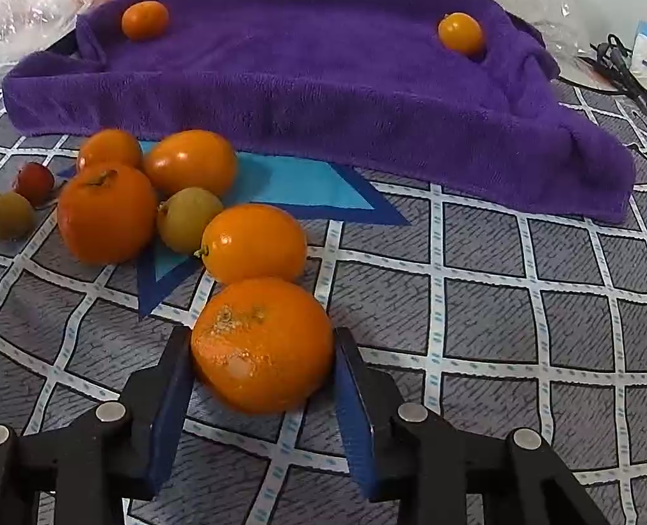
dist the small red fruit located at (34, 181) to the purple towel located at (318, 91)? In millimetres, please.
142
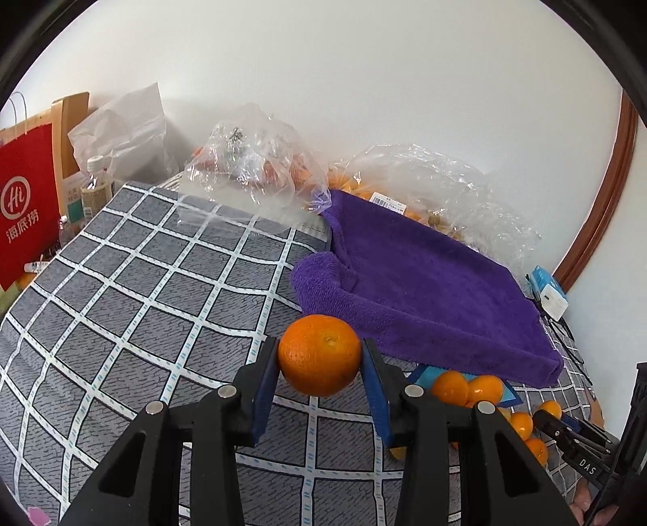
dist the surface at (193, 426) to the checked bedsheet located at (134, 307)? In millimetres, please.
124
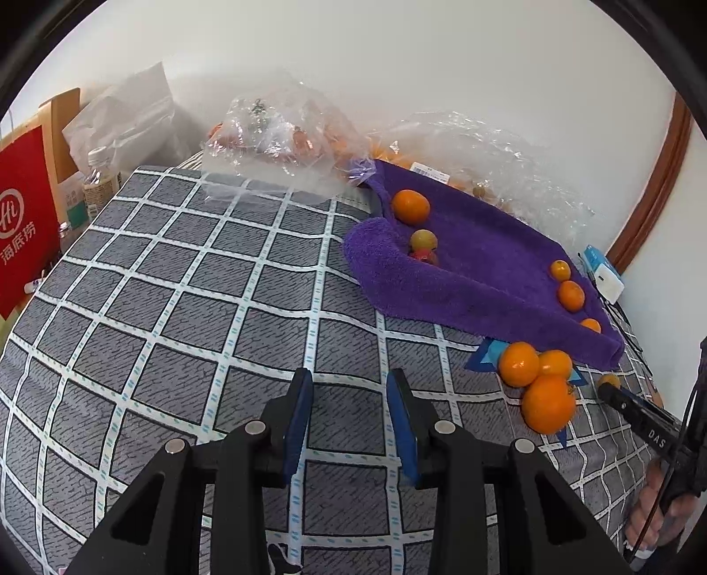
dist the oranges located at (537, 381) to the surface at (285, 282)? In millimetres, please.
182
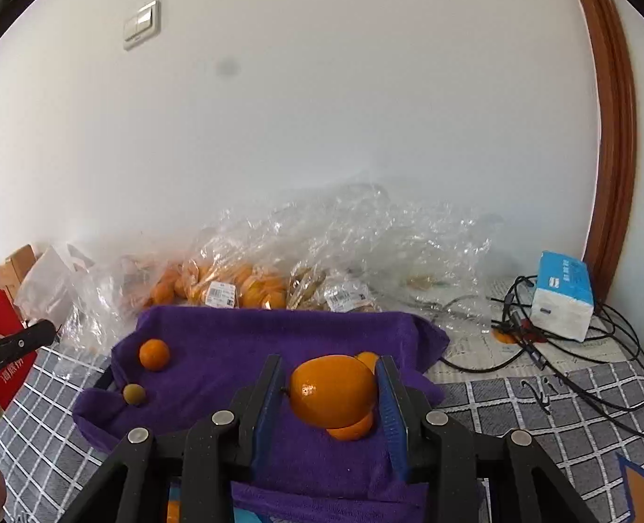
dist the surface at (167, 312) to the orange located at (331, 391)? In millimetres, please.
330
